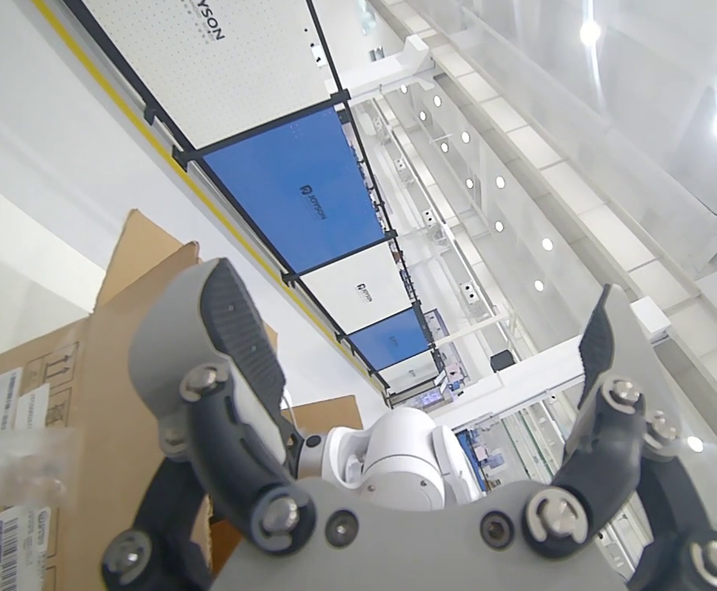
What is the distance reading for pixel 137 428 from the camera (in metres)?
0.23

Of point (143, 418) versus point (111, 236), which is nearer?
point (143, 418)

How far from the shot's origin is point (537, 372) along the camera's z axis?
16.607 ft

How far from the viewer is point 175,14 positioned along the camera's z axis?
1836 mm

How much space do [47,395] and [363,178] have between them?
2794 mm

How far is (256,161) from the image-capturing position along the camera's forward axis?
2579mm

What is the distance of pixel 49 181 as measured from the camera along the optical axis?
1.44 meters

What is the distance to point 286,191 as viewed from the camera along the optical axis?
2.83 metres

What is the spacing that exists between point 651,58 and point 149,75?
4829 millimetres

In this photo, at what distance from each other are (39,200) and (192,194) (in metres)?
1.14

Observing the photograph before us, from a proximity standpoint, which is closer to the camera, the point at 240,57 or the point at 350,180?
the point at 240,57

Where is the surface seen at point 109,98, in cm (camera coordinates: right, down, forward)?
(-127.4, -100.7, 196.2)

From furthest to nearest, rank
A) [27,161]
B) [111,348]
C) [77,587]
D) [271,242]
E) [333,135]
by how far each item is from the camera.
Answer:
[271,242] → [333,135] → [27,161] → [111,348] → [77,587]

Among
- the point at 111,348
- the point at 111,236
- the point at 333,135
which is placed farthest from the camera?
the point at 333,135

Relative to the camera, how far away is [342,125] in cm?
248.5

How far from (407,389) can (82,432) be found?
588.4 cm

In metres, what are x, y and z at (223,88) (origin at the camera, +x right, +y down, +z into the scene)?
(-0.784, -1.200, 2.161)

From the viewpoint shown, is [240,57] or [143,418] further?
[240,57]

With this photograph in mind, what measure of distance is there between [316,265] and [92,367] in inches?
129.96

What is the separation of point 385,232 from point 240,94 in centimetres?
163.2

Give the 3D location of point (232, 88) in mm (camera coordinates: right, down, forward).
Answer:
(-737, -1206, 2174)

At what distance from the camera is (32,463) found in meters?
0.25

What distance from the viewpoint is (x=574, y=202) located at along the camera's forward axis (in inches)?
192.93
